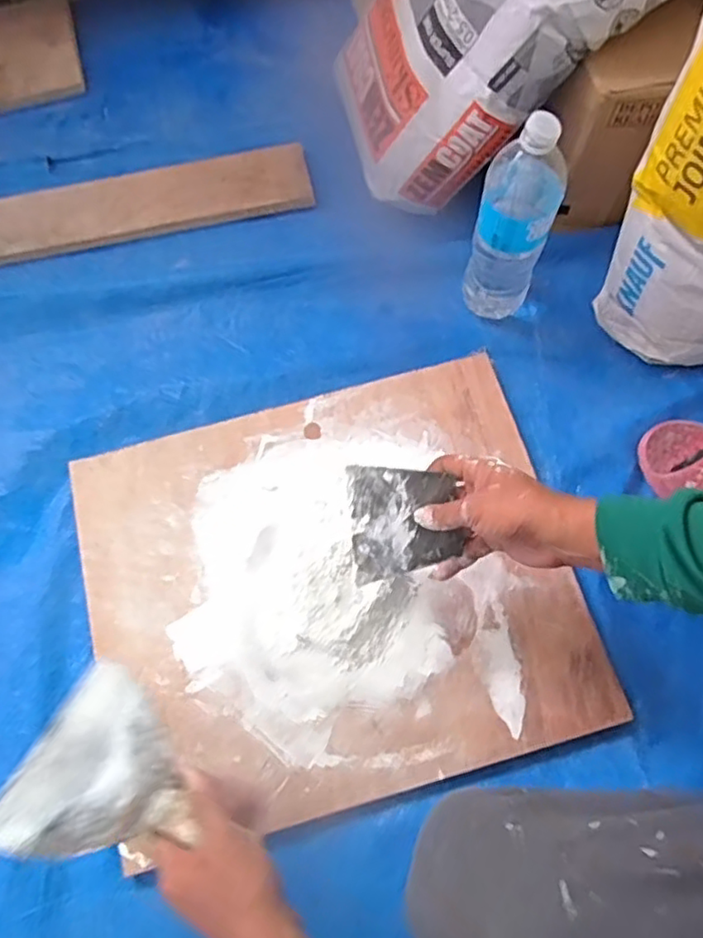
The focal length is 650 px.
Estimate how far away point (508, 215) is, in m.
0.666
